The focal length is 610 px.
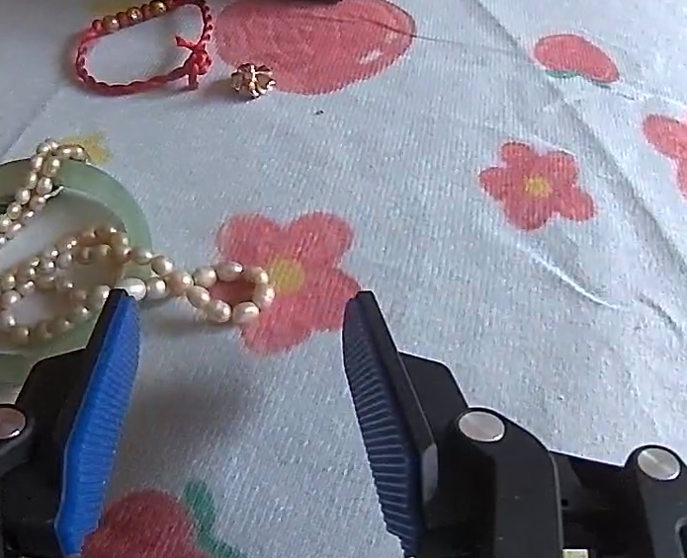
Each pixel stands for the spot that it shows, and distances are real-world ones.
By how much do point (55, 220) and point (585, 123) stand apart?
0.173 meters

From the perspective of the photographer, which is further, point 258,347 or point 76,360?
point 258,347

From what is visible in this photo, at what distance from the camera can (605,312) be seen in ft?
0.497

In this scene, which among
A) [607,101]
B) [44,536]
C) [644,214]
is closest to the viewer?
[44,536]

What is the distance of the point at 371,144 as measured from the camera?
18.6 cm

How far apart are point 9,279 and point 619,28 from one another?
0.251 metres

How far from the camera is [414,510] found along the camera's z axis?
0.078m

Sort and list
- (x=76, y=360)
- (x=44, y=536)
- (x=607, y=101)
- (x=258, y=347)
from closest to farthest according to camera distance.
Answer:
1. (x=44, y=536)
2. (x=76, y=360)
3. (x=258, y=347)
4. (x=607, y=101)

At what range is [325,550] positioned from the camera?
0.389ft

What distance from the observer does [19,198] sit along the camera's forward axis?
0.516ft

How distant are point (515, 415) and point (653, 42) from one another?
0.181 metres

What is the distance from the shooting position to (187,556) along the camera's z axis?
0.380ft

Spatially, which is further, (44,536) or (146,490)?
(146,490)

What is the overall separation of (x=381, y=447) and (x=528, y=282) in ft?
0.257

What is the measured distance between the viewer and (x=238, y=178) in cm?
17.7

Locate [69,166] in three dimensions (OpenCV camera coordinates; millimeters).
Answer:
(-80, -32, 164)

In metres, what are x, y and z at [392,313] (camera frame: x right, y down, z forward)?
(0.012, 0.009, 0.152)

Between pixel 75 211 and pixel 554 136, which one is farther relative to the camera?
pixel 554 136

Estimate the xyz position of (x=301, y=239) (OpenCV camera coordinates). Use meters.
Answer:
(-0.011, -0.011, 0.164)

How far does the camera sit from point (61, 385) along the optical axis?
88 millimetres

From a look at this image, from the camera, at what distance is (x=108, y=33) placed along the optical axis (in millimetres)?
221

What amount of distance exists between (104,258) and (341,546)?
0.307 feet

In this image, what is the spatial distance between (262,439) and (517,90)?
0.480 ft
